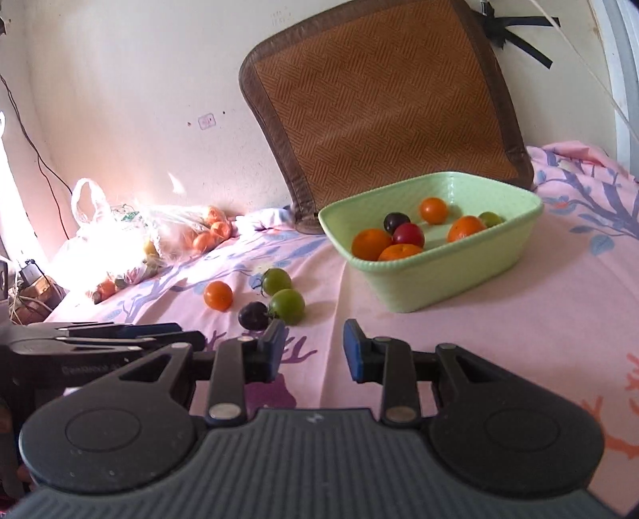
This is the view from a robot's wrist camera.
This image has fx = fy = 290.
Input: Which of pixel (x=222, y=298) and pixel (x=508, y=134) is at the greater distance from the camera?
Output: Pixel (x=508, y=134)
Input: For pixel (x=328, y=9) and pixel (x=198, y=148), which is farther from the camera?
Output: Pixel (x=198, y=148)
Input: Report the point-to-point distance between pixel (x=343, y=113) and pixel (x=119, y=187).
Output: ~52.5 centimeters
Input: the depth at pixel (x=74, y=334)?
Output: ~16.4 centimeters
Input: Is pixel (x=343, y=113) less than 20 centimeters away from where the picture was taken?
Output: No
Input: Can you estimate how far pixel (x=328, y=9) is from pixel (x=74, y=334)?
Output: ~49.6 centimeters
